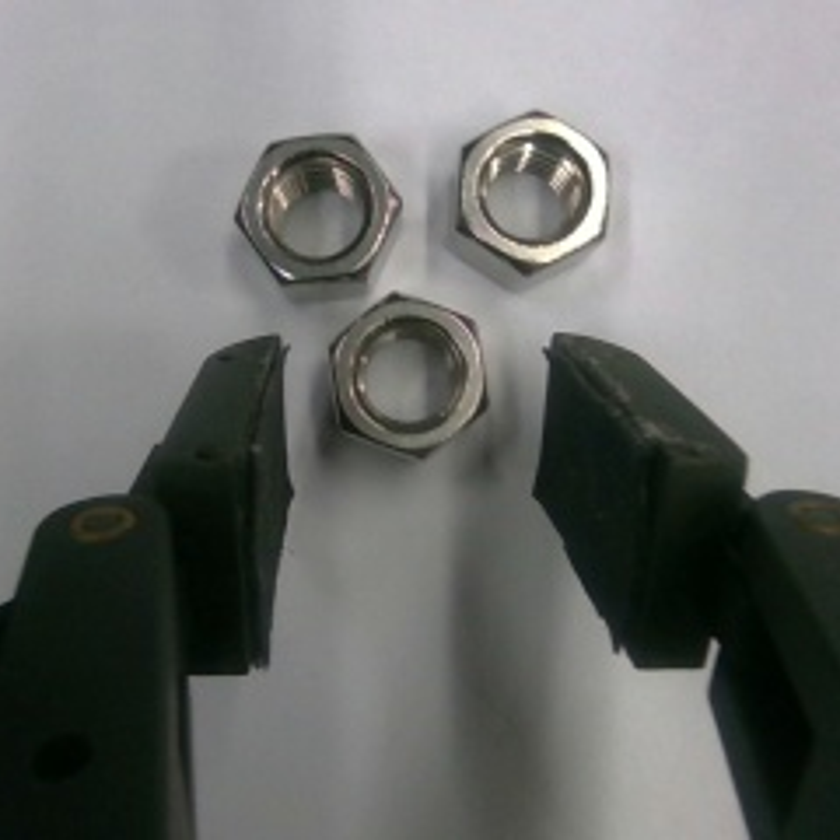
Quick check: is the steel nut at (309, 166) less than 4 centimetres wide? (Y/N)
Y
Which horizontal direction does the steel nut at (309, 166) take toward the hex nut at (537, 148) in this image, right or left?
right
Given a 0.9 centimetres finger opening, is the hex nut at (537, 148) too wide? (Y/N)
Y
